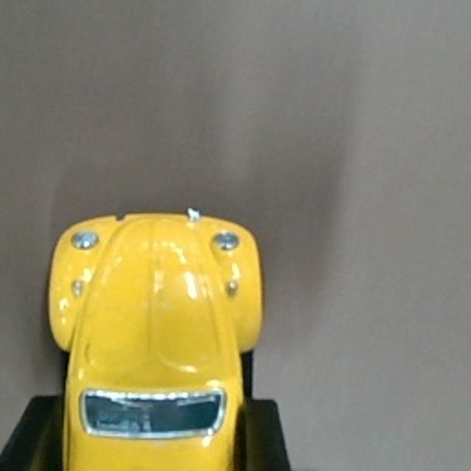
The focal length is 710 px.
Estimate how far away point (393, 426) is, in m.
0.175
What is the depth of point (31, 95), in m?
0.165
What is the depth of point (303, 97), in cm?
16.7
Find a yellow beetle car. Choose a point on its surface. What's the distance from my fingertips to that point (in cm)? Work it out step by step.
Where the fingertips would meet: pixel (157, 438), depth ≈ 16.4 cm
Yellow beetle car: pixel (156, 296), depth ≈ 14.3 cm
Forward = object depth - fingertip depth = 14.3 - 16.4 = -2.1 cm
Right of the fingertips ≈ 0.1 cm
Down from the fingertips ≈ -3.7 cm
Straight-line distance = √(forward² + right² + down²) = √((-2.1)² + 0.1² + (-3.7)²) = 4.3 cm
